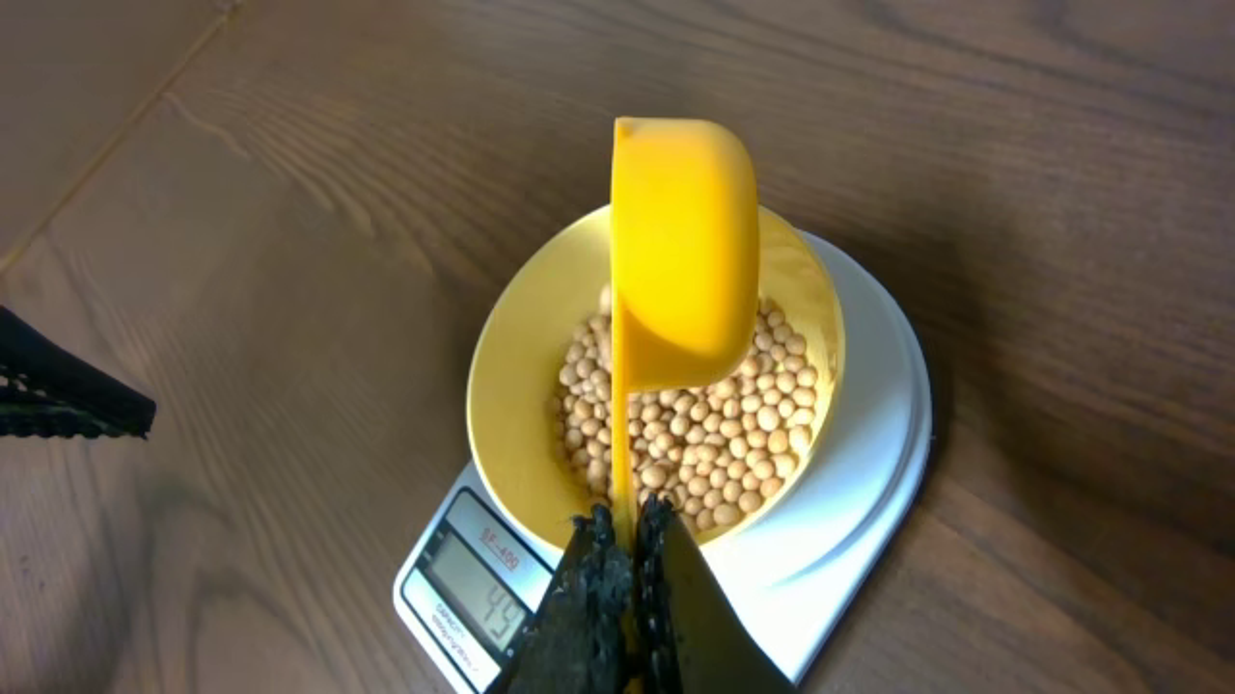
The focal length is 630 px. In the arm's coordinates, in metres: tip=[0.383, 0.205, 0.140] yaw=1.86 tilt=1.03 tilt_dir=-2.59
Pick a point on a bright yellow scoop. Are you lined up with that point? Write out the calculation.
Bright yellow scoop: at (684, 240)
Spot straight below the gripper: (767, 649)
Error right in the image ≈ 0.017 m (measured in the arm's xy plane; from this camera angle, the point appears left of the landing spot)
Error up in the image ≈ 0.054 m
Image right, in the arm's axes = (cos(yaw), sin(yaw)) = (cos(1.86), sin(1.86)) = (-0.285, 0.958)
Image up, in the arm's axes = (-sin(yaw), cos(yaw)) = (-0.958, -0.285)
Move = error right × image right + error up × image up = 0.017 × (-0.285, 0.958) + 0.054 × (-0.958, -0.285) = (-0.057, 0.001) m
New position = tip + move = (0.383, 0.205) + (-0.057, 0.001) = (0.326, 0.206) m
Length of the move = √((-0.057)² + 0.001²) = 0.057 m
Lined up (within 0.02 m)? 0.057 ≥ 0.02, so no
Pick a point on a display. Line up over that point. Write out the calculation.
Display: at (477, 596)
Spot straight below the gripper: (767, 649)
Error right in the image ≈ -0.112 m
Error up in the image ≈ 0.022 m
Image right, in the arm's axes = (cos(yaw), sin(yaw)) = (cos(1.86), sin(1.86)) = (-0.285, 0.958)
Image up, in the arm's axes = (-sin(yaw), cos(yaw)) = (-0.958, -0.285)
Move = error right × image right + error up × image up = -0.112 × (-0.285, 0.958) + 0.022 × (-0.958, -0.285) = (0.011, -0.114) m
New position = tip + move = (0.383, 0.205) + (0.011, -0.114) = (0.394, 0.091) m
Length of the move = √(0.011² + (-0.114)²) = 0.115 m
Lined up before moving (within 0.02 m)? 0.115 ≥ 0.02, so no
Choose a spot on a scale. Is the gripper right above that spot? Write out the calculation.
Scale: at (792, 567)
Spot straight below the gripper: (767, 649)
Error right in the image ≈ 0.013 m
Error up in the image ≈ 0.021 m
Image right, in the arm's axes = (cos(yaw), sin(yaw)) = (cos(1.86), sin(1.86)) = (-0.285, 0.958)
Image up, in the arm's axes = (-sin(yaw), cos(yaw)) = (-0.958, -0.285)
Move = error right × image right + error up × image up = 0.013 × (-0.285, 0.958) + 0.021 × (-0.958, -0.285) = (-0.024, 0.006) m
New position = tip + move = (0.383, 0.205) + (-0.024, 0.006) = (0.359, 0.211) m
Length of the move = √((-0.024)² + 0.006²) = 0.025 m
Lined up (within 0.02 m)? 0.025 ≥ 0.02, so no
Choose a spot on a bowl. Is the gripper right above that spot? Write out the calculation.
Bowl: at (547, 301)
Spot straight below the gripper: (767, 649)
Error right in the image ≈ -0.055 m
Error up in the image ≈ 0.110 m
Image right, in the arm's axes = (cos(yaw), sin(yaw)) = (cos(1.86), sin(1.86)) = (-0.285, 0.958)
Image up, in the arm's axes = (-sin(yaw), cos(yaw)) = (-0.958, -0.285)
Move = error right × image right + error up × image up = -0.055 × (-0.285, 0.958) + 0.110 × (-0.958, -0.285) = (-0.090, -0.084) m
New position = tip + move = (0.383, 0.205) + (-0.090, -0.084) = (0.293, 0.121) m
Length of the move = √((-0.090)² + (-0.084)²) = 0.123 m
Lined up (within 0.02 m)? 0.123 ≥ 0.02, so no
